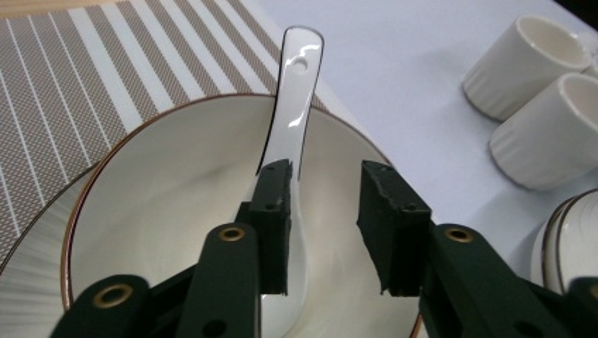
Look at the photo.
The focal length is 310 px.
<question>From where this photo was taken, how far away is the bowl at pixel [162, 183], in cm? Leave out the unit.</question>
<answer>12.7</answer>
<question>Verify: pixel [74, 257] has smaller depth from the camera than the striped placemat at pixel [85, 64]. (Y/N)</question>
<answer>Y</answer>
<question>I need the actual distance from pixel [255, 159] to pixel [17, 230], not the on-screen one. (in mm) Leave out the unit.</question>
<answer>120</answer>
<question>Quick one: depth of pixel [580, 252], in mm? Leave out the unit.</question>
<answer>201</answer>
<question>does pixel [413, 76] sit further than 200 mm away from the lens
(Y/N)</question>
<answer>Y</answer>
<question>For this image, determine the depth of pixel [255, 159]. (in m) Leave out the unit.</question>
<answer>0.147</answer>
